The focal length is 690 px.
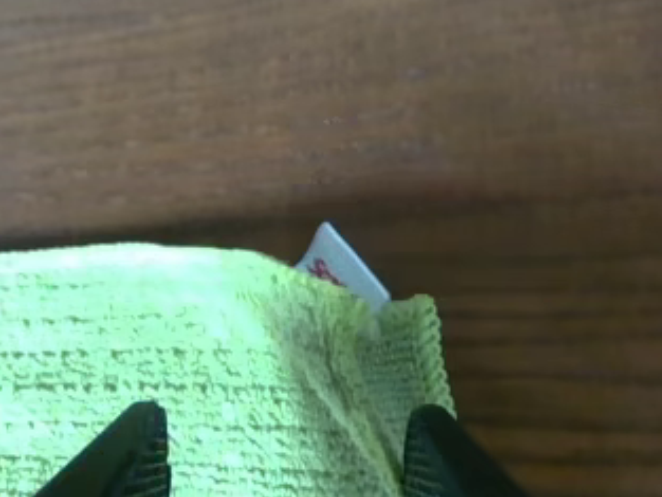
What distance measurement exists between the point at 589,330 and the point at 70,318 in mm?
112

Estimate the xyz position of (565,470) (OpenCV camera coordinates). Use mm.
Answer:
(41, 39, 126)

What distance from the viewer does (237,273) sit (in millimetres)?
149

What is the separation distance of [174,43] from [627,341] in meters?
0.124

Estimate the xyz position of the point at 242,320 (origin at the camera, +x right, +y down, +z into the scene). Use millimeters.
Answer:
(-19, 15, 147)

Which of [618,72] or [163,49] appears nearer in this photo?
[618,72]

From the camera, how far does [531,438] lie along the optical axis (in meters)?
0.128

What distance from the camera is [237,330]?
14.7 centimetres

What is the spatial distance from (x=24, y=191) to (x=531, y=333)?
0.127m

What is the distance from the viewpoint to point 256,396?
14.2cm

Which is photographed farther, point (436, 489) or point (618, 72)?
point (618, 72)

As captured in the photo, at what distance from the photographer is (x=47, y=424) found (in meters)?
0.153

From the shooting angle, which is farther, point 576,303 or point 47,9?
point 47,9

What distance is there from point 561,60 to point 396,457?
0.087 m

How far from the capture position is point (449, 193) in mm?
143

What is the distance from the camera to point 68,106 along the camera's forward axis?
17.4cm

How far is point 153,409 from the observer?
0.292 ft

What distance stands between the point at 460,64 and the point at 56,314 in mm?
109

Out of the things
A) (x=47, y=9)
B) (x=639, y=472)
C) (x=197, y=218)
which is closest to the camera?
(x=639, y=472)

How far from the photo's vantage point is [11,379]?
0.517ft

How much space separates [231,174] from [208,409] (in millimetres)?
52

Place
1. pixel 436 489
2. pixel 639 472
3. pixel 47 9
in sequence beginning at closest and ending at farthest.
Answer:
pixel 436 489 → pixel 639 472 → pixel 47 9

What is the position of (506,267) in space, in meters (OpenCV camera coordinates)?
(0.034, 0.003, 0.137)
